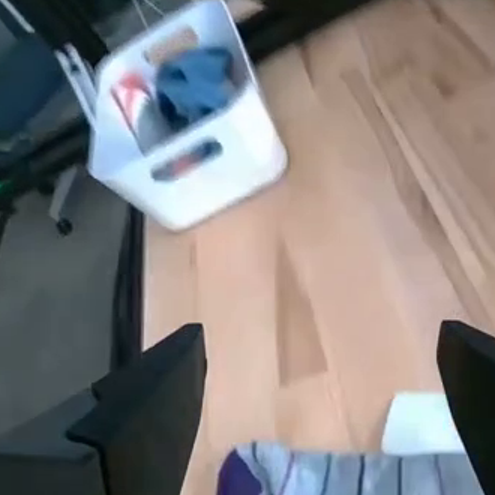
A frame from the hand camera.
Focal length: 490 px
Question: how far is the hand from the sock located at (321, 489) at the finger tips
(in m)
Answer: Estimated at 0.159 m.

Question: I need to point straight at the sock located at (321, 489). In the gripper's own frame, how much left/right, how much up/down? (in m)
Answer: You'd move 0.008 m right and 0.134 m down.

